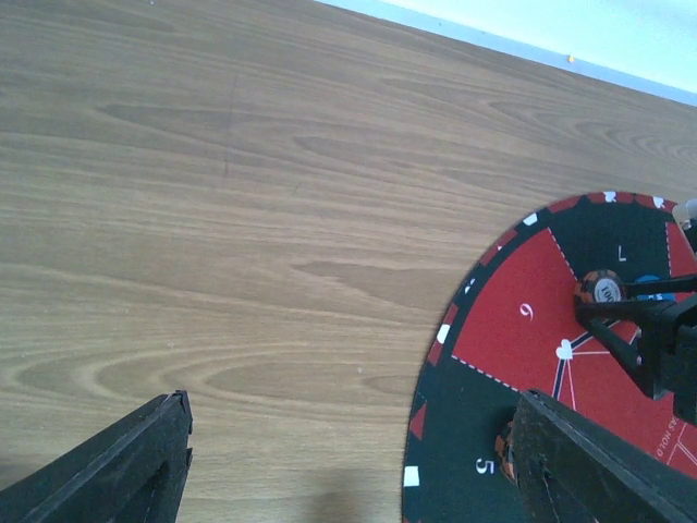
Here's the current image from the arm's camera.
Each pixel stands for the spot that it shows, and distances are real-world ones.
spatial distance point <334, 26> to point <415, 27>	0.075 m
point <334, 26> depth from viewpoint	0.336 m
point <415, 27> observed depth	0.364 m
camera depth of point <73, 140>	0.258 m
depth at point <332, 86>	0.322 m
